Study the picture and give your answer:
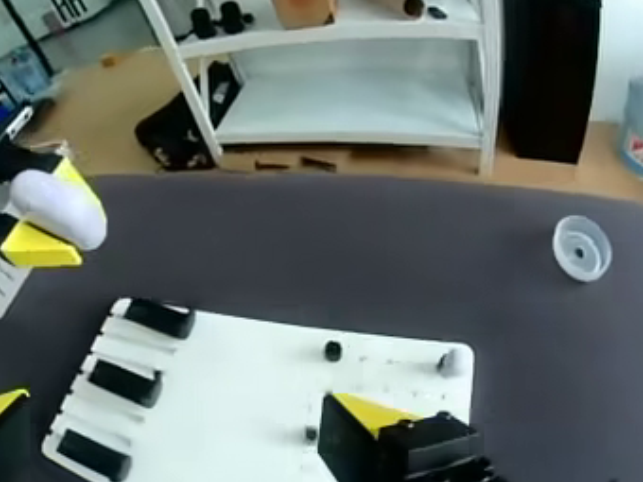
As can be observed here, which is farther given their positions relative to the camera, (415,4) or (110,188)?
(415,4)

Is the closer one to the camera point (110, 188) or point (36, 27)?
point (110, 188)

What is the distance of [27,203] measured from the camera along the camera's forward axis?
0.152 metres

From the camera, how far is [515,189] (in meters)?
0.366

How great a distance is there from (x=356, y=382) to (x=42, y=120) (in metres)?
3.384

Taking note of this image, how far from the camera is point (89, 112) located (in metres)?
2.396

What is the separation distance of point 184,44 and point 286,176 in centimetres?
113.5

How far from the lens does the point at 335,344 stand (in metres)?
0.269

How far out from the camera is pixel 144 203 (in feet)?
1.382

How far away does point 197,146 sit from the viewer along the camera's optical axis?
1.655m

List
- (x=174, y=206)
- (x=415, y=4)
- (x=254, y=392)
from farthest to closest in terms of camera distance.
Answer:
(x=415, y=4) → (x=174, y=206) → (x=254, y=392)

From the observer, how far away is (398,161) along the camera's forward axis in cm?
156.7

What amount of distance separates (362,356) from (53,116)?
3277 millimetres

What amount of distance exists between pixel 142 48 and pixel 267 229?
354.8 cm

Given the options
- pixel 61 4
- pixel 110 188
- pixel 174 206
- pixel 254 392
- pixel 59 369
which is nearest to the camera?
pixel 254 392

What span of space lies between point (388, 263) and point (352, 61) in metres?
1.665

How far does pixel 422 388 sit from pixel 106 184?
0.440m

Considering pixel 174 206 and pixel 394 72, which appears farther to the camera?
pixel 394 72

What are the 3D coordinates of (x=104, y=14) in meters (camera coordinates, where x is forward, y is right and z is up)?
(2.766, -1.734, 2.089)

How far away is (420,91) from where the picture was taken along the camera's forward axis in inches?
63.12

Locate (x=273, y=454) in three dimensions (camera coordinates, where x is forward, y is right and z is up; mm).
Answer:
(229, -23, -135)

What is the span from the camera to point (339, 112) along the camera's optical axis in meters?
1.576

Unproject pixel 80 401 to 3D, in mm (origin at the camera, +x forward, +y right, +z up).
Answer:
(257, -184, -131)
